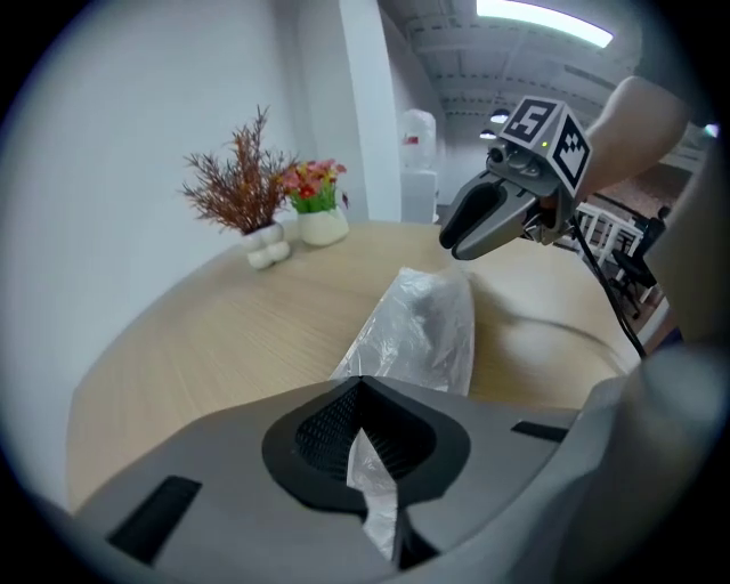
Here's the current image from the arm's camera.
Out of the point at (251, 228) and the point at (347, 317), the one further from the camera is the point at (251, 228).
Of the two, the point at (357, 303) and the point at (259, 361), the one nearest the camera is the point at (259, 361).
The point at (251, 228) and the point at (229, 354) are 24.5 cm apart.
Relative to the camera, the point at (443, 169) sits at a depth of 330.7 cm.
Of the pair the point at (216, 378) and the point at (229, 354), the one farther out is the point at (229, 354).
